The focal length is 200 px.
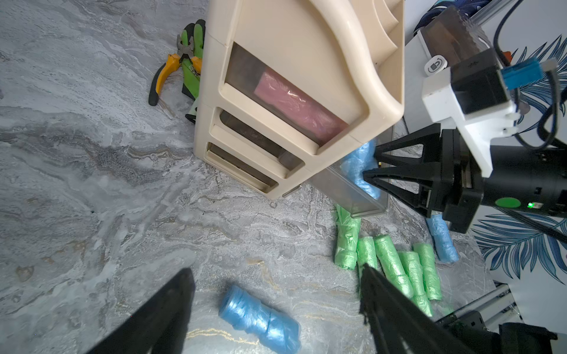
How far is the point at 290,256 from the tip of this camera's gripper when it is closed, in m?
0.254

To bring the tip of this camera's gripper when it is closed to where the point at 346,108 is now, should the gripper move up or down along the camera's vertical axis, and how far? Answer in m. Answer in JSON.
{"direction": "up", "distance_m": 0.096}

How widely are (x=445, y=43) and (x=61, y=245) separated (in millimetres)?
902

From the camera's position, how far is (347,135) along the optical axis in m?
0.173

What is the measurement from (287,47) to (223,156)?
18.9 cm

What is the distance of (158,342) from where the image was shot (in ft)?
0.251

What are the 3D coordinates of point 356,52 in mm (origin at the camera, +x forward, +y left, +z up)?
(121, -47, 66)

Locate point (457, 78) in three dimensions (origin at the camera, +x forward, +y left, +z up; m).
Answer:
(0.170, -0.154, 0.072)

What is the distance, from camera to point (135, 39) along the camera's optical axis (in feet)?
1.162

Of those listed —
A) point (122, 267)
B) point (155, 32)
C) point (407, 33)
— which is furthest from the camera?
point (407, 33)

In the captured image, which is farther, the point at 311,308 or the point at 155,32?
the point at 155,32

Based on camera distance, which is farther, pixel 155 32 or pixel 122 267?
pixel 155 32

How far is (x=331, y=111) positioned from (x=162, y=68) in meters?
0.311

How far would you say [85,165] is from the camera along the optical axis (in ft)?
0.854

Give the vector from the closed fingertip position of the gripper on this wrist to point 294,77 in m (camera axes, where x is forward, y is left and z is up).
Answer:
(0.063, -0.012, 0.118)

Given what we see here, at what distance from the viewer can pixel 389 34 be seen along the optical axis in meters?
0.219

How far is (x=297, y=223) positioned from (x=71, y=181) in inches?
12.79

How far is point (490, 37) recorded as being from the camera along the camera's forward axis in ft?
2.021

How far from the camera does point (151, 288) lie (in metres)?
0.246

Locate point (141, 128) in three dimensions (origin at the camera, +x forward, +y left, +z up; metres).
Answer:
(0.305, 0.213, 0.056)

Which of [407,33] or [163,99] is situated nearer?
[163,99]

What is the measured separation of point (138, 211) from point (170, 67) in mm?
234

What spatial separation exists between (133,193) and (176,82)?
19.7 cm

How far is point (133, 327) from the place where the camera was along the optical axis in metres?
0.061

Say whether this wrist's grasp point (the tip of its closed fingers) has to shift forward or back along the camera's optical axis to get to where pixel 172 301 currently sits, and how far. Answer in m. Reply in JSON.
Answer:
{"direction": "back", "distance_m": 0.018}

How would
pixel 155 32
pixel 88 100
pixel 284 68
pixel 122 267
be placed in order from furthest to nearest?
pixel 155 32 → pixel 88 100 → pixel 122 267 → pixel 284 68

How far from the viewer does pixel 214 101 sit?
19.7 cm
